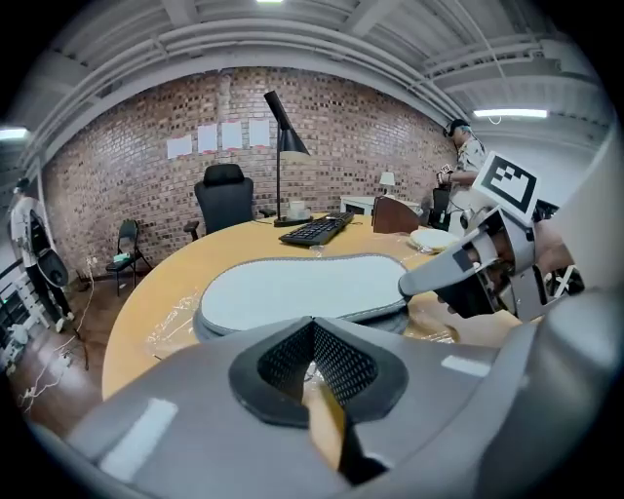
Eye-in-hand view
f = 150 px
Question: What distance is pixel x=209, y=202 from the camera at?
[1] 107.2cm
[2] 212.1cm
Answer: [1]

Question: How much distance separates the camera from pixel x=374, y=233?
[1] 26.6cm
[2] 48.5cm
Answer: [2]

Question: Taking 96cm as the threshold, is pixel x=380, y=174 beyond it from the camera?
[1] Yes
[2] No
Answer: [1]

Question: Tell which is farther away: pixel x=215, y=196 or pixel x=393, y=309.
[1] pixel x=215, y=196
[2] pixel x=393, y=309
Answer: [1]

Question: Distance of pixel x=278, y=115 from the lens?
[1] 10.8cm
[2] 17.0cm
[3] 27.0cm
[4] 42.7cm
Answer: [4]

Question: Length of the straight line joining pixel x=215, y=196 and pixel x=278, y=115?
[1] 60.4cm
[2] 96.0cm
[3] 38.0cm
[4] 152.7cm
Answer: [2]

Question: Looking at this photo, what's the depth of pixel x=396, y=168?
[1] 106.6cm
[2] 194.6cm
Answer: [2]

Question: How far is pixel x=209, y=202 to pixel x=396, y=168?
[1] 252.6cm
[2] 459.9cm
Answer: [1]

